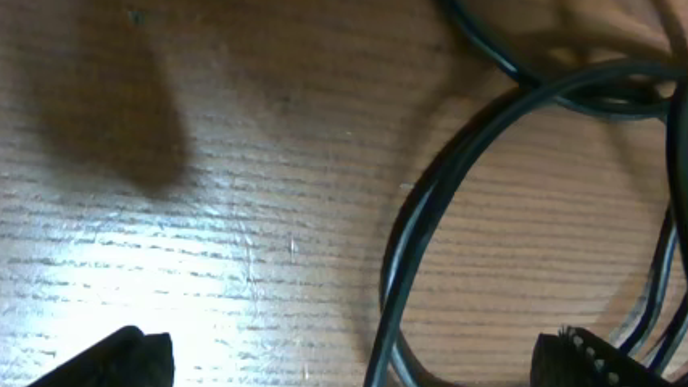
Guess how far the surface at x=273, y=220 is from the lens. Close to 0.130 meters.
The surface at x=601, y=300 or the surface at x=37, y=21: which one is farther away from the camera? The surface at x=601, y=300 lies farther out.
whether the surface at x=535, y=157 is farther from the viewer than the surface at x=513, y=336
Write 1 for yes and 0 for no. 0
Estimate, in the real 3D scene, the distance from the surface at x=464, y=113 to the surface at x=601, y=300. roughly 0.086 meters
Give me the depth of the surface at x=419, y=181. 0.137 meters, roughly.
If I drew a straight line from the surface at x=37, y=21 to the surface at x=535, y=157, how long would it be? My estimate is 0.123 meters.
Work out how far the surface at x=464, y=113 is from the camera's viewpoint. It's roughly 0.133 meters from the lens.
